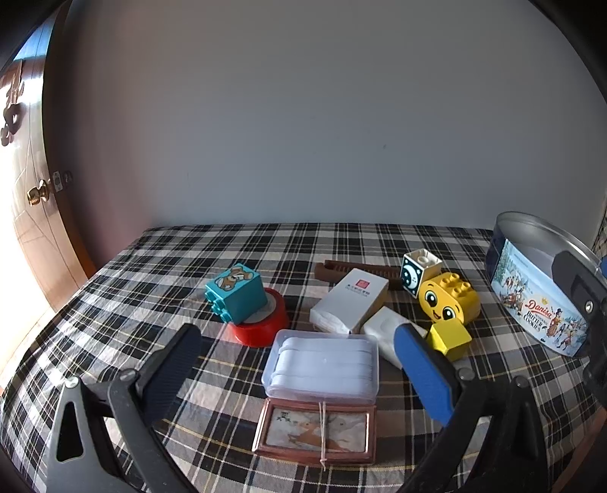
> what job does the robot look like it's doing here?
picking up or sorting small items
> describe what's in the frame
A two-fingered gripper is over a plaid cloth holding toy bricks, small boxes, a red roll and a round tin, with a plain wall and an open door behind.
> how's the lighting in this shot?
dim room, bright light from the doorway
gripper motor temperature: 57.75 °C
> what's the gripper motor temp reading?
The gripper motor is at 57.75 °C.
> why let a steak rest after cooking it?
Resting helps the meat hold on to its juices when it's cut.
> How much farther off is the point at (241, 135) than the yellow face brick @ (447, 299) (cm)?
19.0
